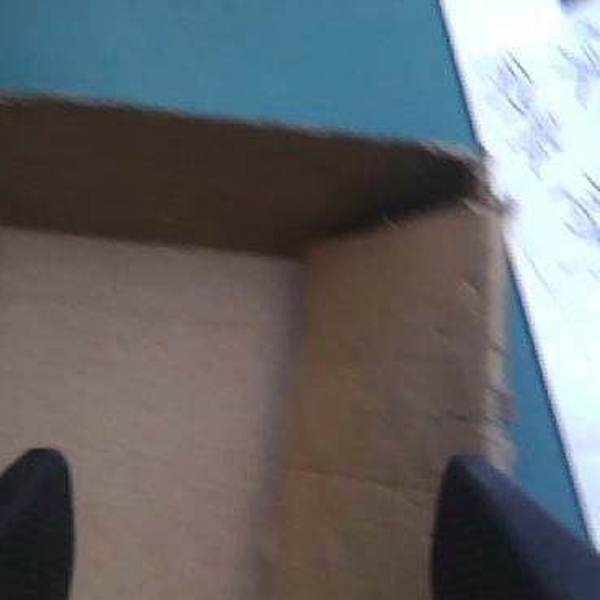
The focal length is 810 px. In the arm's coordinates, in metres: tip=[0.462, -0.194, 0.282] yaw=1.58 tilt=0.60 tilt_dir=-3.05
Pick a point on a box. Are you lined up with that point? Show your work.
Box: pixel (241, 317)
Spot straight below the gripper: (269, 497)
Error right in the image ≈ -0.011 m
Error up in the image ≈ 0.066 m
Image right, in the arm's axes = (cos(yaw), sin(yaw)) = (cos(1.58), sin(1.58)) = (-0.009, 1.000)
Image up, in the arm's axes = (-sin(yaw), cos(yaw)) = (-1.000, -0.009)
Move = error right · image right + error up · image up = -0.011 · (-0.009, 1.000) + 0.066 · (-1.000, -0.009) = (-0.066, -0.012) m
New position = tip + move = (0.462, -0.194) + (-0.066, -0.012) = (0.396, -0.206) m
Distance to move = √((-0.066)² + (-0.012)²) = 0.067 m
Lined up (within 0.02 m)? 0.067 ≥ 0.02, so no
